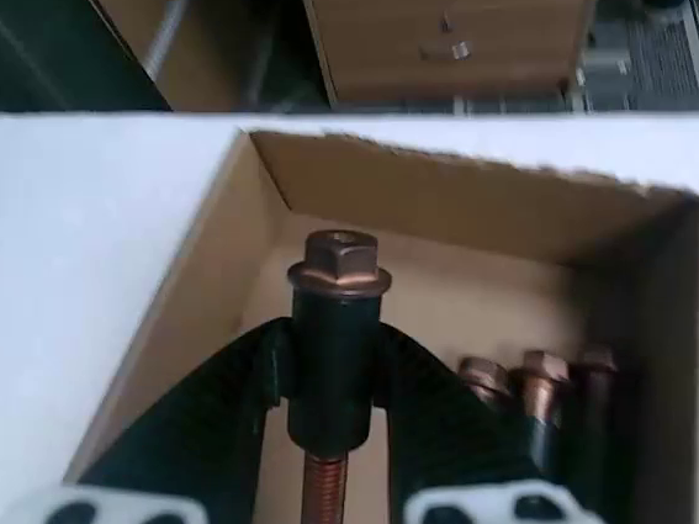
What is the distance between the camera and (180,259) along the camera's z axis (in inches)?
7.18

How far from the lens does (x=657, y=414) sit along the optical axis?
149mm

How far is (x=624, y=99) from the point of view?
112.9 centimetres

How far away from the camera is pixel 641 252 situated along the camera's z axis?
188 millimetres

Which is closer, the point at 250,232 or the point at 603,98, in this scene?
the point at 250,232

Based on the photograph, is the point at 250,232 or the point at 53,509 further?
the point at 250,232

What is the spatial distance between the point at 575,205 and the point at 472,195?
33 millimetres

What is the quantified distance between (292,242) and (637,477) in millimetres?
149

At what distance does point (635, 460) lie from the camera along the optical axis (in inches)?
6.13

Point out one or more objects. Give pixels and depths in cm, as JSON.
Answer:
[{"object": "sleeved bolt", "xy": [334, 332], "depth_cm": 11.8}, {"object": "cardboard box", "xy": [462, 201], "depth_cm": 19.8}]

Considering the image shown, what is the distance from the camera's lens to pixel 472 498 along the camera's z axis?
79 mm

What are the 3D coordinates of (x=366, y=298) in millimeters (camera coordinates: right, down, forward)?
(4, 8, 118)

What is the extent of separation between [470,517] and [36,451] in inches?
7.72

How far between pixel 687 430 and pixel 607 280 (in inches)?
3.15

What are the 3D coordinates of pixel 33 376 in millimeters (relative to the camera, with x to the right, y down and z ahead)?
(-129, 47, 230)

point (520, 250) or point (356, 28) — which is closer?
point (520, 250)

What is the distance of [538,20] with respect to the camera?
1019 mm

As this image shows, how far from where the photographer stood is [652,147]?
230 millimetres
